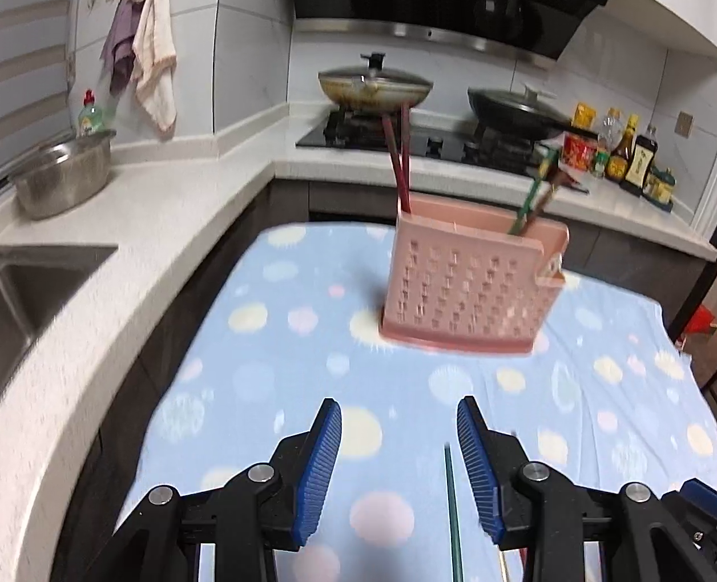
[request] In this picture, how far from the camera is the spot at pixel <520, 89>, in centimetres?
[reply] 102.7
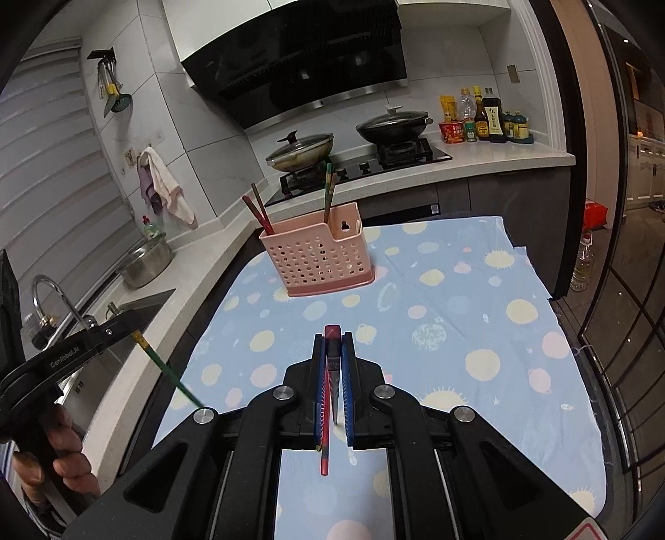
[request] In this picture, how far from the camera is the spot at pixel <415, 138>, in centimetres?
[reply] 94.7
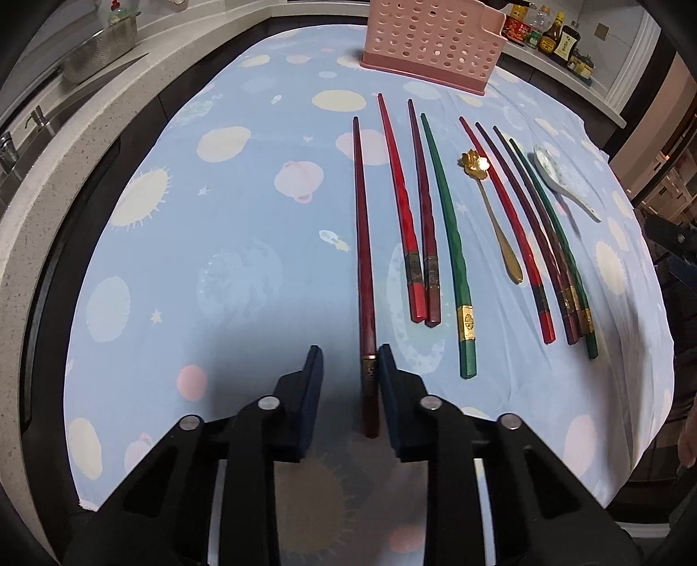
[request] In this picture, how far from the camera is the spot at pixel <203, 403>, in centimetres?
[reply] 11.1
